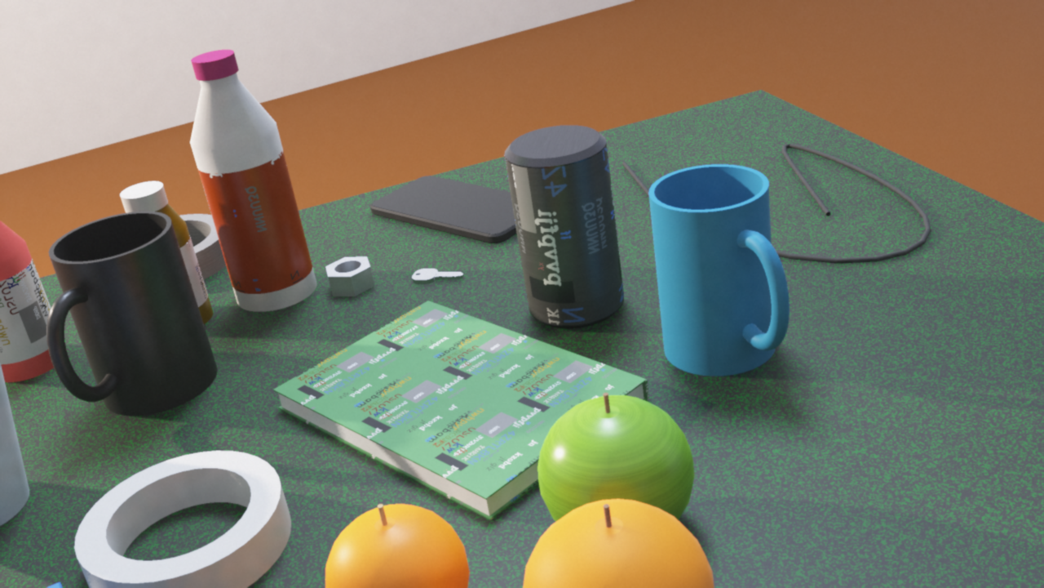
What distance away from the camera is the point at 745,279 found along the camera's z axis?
0.651m

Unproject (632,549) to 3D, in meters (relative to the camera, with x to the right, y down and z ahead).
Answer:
(0.044, 0.101, 0.446)

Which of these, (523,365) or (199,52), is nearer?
(523,365)

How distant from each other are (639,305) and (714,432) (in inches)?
6.26

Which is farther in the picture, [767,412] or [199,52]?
[199,52]

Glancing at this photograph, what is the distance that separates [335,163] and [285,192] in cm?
269.5

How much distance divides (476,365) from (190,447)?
182mm

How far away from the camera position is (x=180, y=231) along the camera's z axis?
81.0 centimetres

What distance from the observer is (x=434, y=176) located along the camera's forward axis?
101.8cm

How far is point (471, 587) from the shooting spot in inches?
21.49

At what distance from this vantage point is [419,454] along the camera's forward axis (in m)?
0.626

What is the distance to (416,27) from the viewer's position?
434.5 cm

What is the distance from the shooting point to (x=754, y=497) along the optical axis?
22.63 inches

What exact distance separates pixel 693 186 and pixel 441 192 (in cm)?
34.0

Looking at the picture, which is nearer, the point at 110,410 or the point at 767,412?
the point at 767,412

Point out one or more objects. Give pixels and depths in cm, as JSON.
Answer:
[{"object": "mug", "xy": [718, 269], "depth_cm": 64.6}, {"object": "bottle", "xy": [249, 189], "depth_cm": 80.0}]

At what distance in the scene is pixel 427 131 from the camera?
360.9 cm

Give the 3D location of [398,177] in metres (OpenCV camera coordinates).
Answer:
(-0.359, -0.338, 3.283)
